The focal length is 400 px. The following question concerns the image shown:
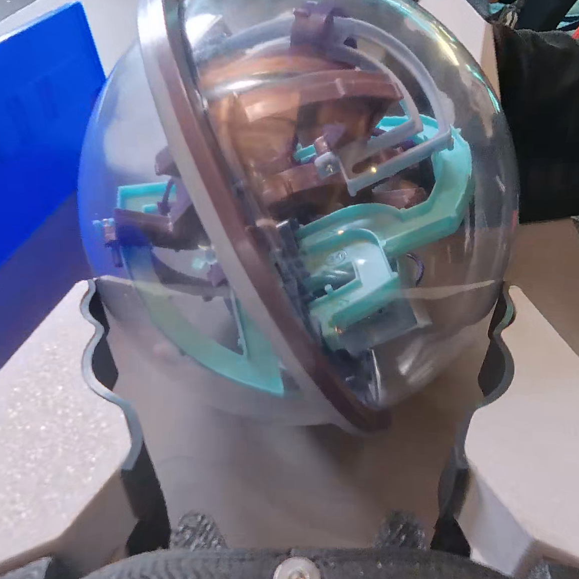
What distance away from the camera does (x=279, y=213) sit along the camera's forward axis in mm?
93

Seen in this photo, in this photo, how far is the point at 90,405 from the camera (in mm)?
80

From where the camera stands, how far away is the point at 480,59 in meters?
0.172

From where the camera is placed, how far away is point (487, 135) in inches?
4.19

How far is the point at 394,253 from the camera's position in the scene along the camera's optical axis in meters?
0.093

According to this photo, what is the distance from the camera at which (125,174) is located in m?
0.102

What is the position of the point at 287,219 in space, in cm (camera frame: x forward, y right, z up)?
(9.3, 0.0, 1.6)

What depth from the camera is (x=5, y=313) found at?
8.46 inches

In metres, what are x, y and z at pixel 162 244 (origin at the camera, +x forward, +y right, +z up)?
(0.097, -0.030, 0.010)

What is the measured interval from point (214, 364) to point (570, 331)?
245 millimetres

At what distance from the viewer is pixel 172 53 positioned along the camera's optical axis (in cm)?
8.4

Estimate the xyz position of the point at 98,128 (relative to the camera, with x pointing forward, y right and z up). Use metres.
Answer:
(0.110, -0.050, 0.042)

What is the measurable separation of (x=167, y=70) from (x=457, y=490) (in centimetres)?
9.7

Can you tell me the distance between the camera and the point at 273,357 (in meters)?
0.093
